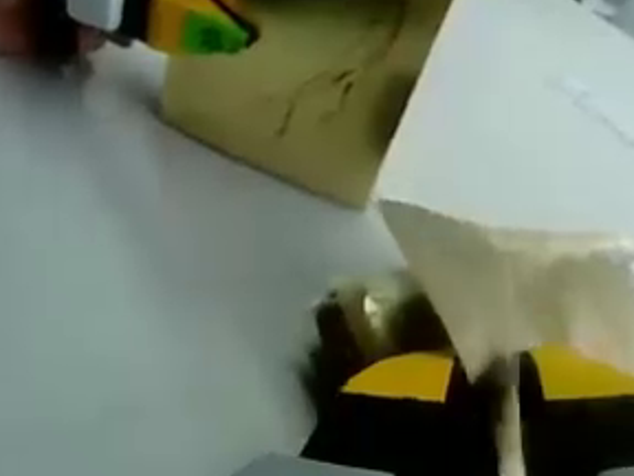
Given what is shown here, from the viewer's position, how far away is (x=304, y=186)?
0.241 m

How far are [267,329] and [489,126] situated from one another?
24.8 centimetres

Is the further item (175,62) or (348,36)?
(175,62)

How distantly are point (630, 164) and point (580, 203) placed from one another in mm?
126

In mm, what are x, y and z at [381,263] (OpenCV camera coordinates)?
(30, 12, 221)

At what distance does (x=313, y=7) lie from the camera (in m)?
0.177

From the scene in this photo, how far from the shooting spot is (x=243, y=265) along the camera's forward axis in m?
0.203

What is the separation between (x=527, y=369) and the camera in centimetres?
10.1

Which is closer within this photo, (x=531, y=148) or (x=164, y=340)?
(x=164, y=340)

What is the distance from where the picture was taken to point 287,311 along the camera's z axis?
0.193 metres

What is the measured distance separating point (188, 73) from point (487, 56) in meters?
0.350

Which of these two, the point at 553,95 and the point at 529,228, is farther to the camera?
the point at 553,95

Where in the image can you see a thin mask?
[454, 274]

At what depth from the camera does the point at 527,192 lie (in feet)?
0.942

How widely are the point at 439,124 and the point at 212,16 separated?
7.60 inches

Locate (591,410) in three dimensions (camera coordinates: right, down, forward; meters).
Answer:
(0.051, 0.038, 0.078)

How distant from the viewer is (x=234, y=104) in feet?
0.737

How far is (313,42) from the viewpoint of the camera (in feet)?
0.615

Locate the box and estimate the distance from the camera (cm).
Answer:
[324, 29], 18.2 cm
